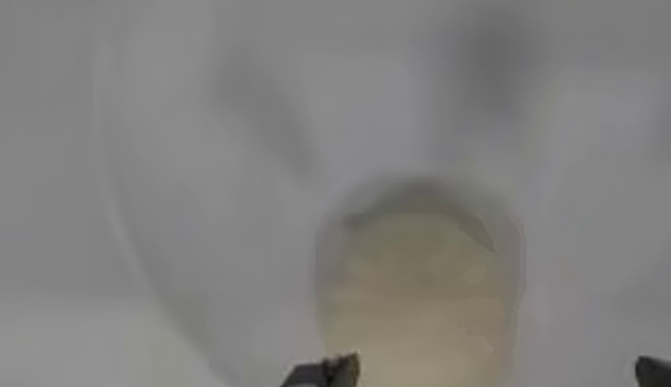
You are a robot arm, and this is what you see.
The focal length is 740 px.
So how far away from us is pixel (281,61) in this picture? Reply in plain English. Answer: The z-distance from the camera to pixel (281,61) is 13.3 inches.
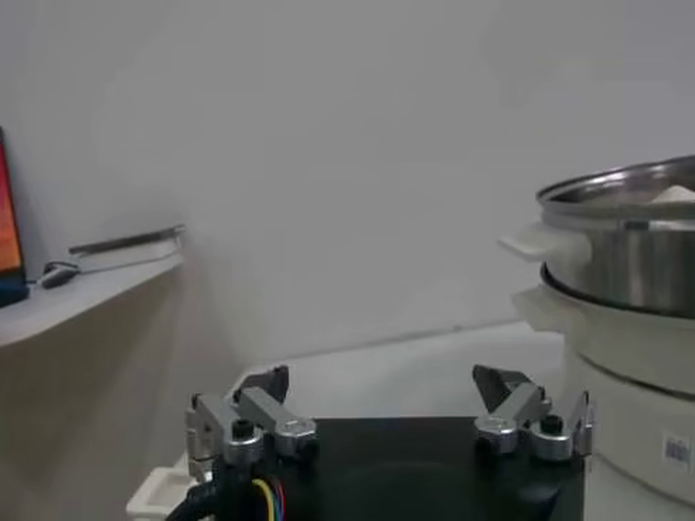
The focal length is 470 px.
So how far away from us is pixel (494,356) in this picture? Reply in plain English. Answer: The z-distance from the camera to pixel (494,356) is 24.6 inches.
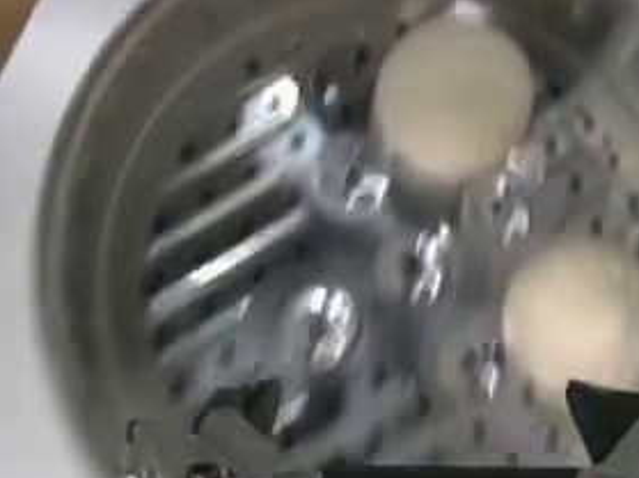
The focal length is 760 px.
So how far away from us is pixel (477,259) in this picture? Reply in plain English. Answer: The z-distance from the camera to pixel (477,259) is 14.0 inches.
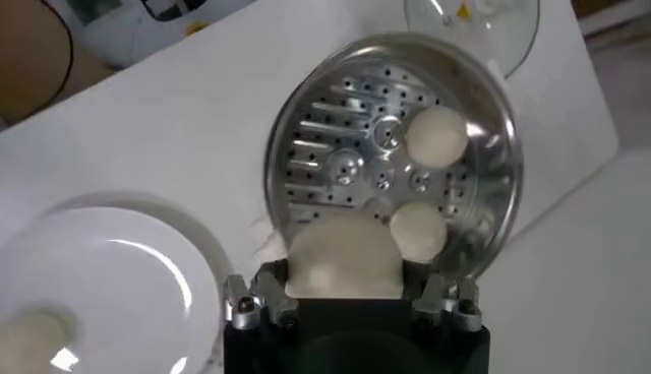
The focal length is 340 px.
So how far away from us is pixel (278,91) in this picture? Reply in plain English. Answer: The z-distance from the camera to pixel (278,91) is 20.9 inches.
